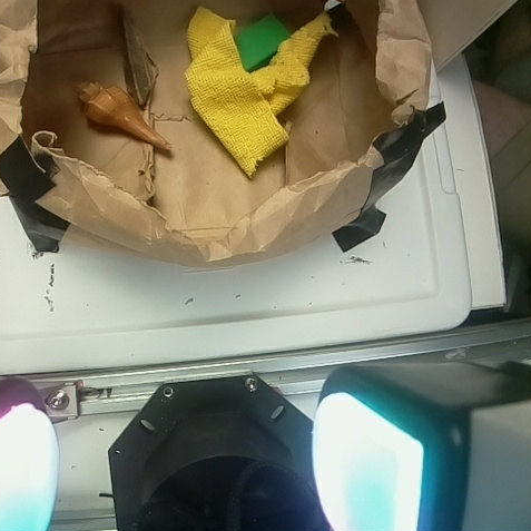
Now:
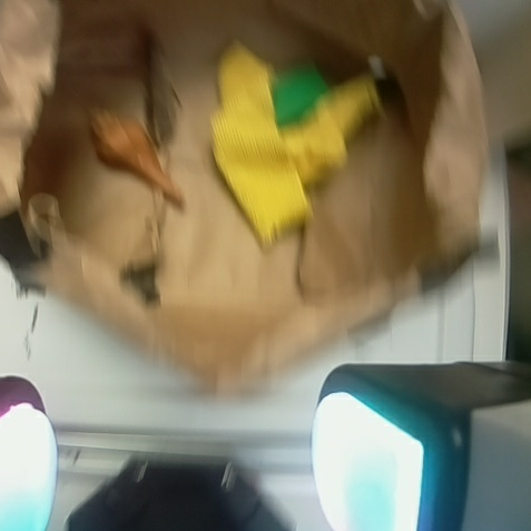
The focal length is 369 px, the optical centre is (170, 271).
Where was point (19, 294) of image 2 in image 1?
[35, 254]
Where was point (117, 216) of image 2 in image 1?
[113, 172]
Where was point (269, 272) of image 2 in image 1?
[259, 202]
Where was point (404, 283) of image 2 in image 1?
[366, 159]
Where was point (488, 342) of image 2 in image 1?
[480, 241]
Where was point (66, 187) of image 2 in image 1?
hidden
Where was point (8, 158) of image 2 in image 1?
[9, 104]
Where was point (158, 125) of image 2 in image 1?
[139, 88]
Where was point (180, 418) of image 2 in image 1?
[197, 348]
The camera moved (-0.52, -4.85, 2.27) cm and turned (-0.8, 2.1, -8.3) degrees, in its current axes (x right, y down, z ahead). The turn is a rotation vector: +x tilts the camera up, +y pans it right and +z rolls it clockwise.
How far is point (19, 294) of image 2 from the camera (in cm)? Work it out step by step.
In image 1: (35, 254)
Lens distortion: small
With the camera's turn undone = (35, 254) rotated by (0.8, -2.1, 8.3) degrees = (24, 228)
Parallax in y = 228 - 294 = -66 px
Pixels from centre = 228 - 271 = -43 px
Depth = (focal length * move down - pixels from centre * move ahead) / parallax = (369 * (-4.85) - (-43) * 2.27) / (-66) = (-1789.65 - (-97.61)) / (-66) = -1692.04 / (-66) = 25.6 cm
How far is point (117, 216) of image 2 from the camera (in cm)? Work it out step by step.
In image 1: (113, 172)
Lens distortion: small
With the camera's turn undone = (113, 172) rotated by (0.8, -2.1, 8.3) degrees = (114, 158)
Parallax in y = 158 - 216 = -58 px
Pixels from centre = 158 - 271 = -113 px
Depth = (focal length * move down - pixels from centre * move ahead) / parallax = (369 * (-4.85) - (-113) * 2.27) / (-58) = (-1789.65 - (-256.51)) / (-58) = -1533.14 / (-58) = 26.4 cm
